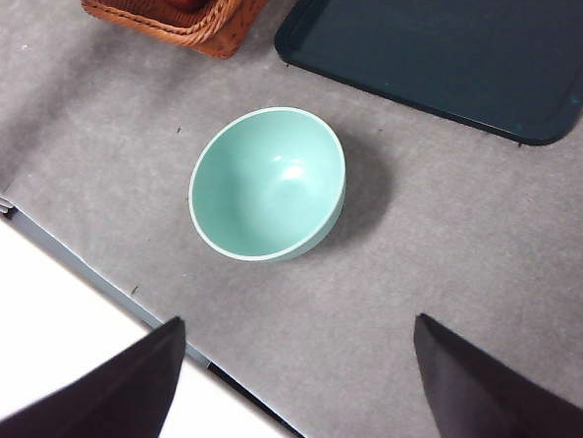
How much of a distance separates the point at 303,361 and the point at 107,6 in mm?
387

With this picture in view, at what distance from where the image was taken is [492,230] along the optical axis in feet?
1.00

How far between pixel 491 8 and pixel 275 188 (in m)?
0.23

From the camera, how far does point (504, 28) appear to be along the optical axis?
35.1 cm

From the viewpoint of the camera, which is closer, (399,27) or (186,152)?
(399,27)

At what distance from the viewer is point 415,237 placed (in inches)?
12.67

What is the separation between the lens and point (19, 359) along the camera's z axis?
40.5cm

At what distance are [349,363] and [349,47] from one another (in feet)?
0.89

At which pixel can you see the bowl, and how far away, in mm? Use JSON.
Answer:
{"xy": [268, 183], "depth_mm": 368}

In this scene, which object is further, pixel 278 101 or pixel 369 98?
pixel 278 101

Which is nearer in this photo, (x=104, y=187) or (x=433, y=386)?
(x=433, y=386)

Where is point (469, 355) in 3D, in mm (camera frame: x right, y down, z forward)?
(38, 29, 95)

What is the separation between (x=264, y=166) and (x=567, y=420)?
1.019ft

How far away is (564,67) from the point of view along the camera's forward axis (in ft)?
1.06

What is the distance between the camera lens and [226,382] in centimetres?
34.0

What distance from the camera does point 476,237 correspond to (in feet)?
1.01

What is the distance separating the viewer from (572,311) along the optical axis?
27.2 centimetres

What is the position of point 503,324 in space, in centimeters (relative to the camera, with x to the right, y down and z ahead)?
(13.6, 6.8, 28.3)
